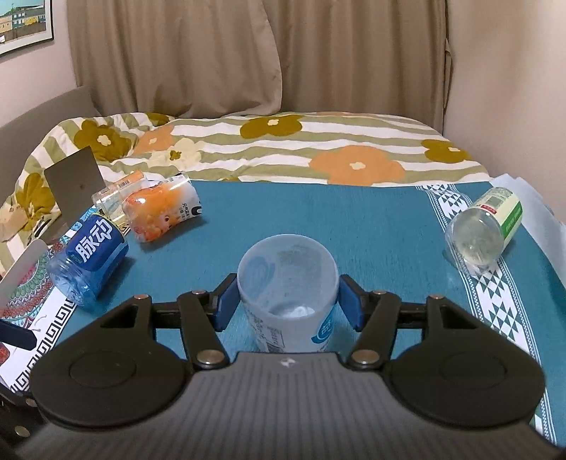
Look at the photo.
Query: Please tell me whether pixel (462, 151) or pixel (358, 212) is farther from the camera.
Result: pixel (462, 151)
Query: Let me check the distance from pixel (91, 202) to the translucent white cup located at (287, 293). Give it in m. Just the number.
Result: 0.792
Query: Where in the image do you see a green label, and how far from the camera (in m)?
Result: (485, 230), 0.192m
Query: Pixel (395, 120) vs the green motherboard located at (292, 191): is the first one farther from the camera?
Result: no green motherboard in view
